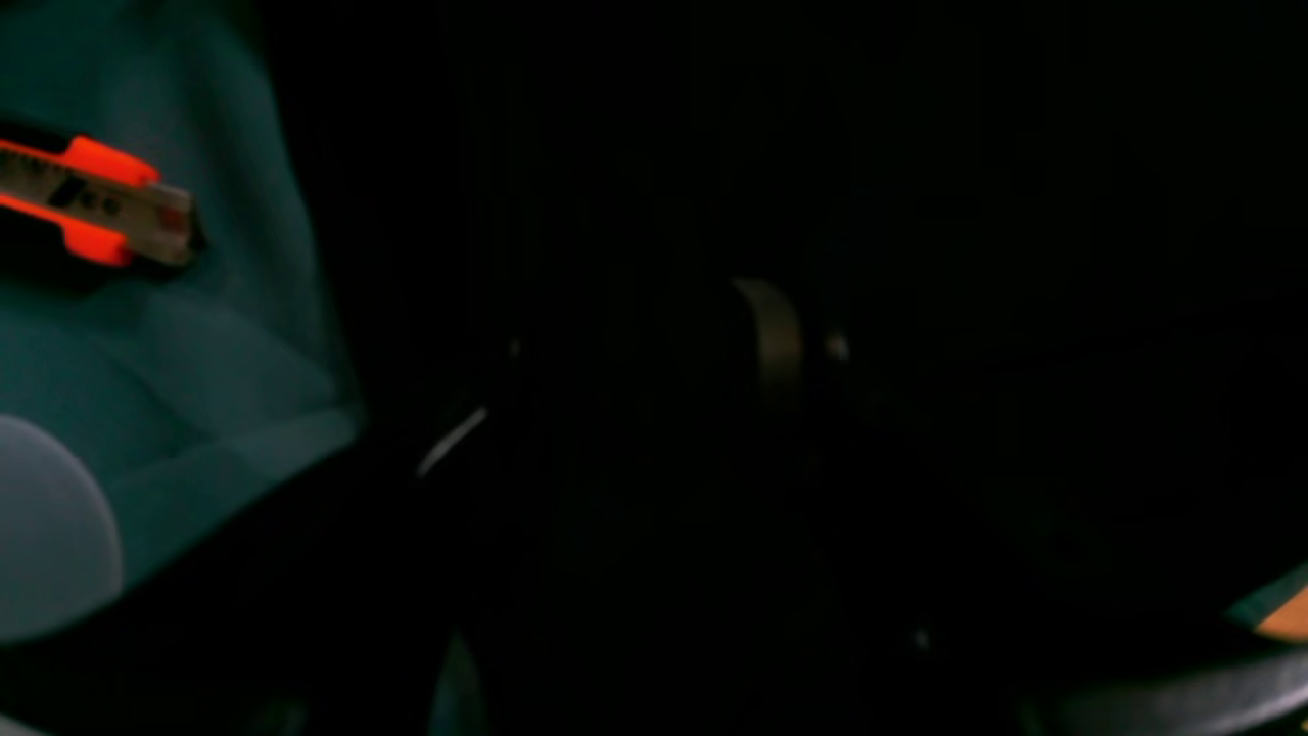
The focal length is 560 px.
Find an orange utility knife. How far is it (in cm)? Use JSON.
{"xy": [88, 202], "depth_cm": 14.6}
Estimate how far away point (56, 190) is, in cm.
14.5
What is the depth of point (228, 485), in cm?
15.7
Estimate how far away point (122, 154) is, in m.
0.15
